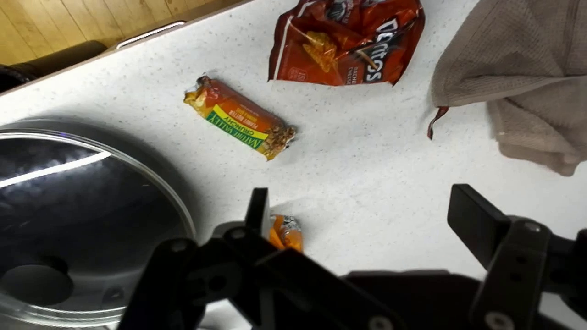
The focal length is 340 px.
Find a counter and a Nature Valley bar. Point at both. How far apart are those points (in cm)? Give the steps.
Counter: at (362, 151), depth ≈ 43.1 cm
Nature Valley bar: at (240, 120), depth ≈ 35.7 cm
Difference across the image ≈ 14.7 cm
Depth difference = 43.1 - 35.7 = 7.4 cm
Total distance = √(difference across the image² + depth difference²) = √(14.7² + 7.4²) = 16.5 cm
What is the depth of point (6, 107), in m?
0.349
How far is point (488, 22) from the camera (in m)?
0.351
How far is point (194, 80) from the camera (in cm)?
35.9
